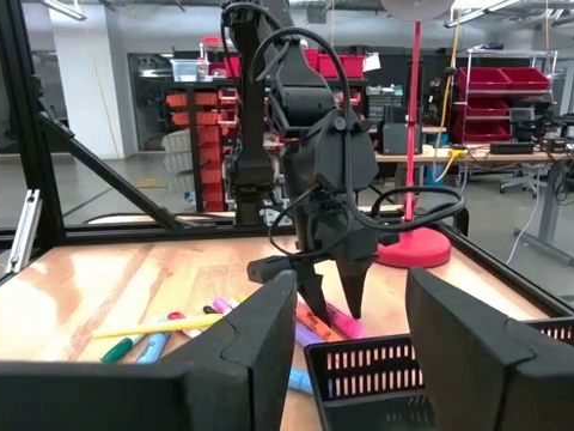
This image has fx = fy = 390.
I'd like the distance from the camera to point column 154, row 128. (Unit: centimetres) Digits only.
529
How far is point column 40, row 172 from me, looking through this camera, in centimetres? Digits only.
68
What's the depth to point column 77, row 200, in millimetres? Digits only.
3554
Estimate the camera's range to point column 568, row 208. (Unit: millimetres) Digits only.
3507
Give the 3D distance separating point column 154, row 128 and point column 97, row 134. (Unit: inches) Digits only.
28
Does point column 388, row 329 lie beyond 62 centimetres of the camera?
No
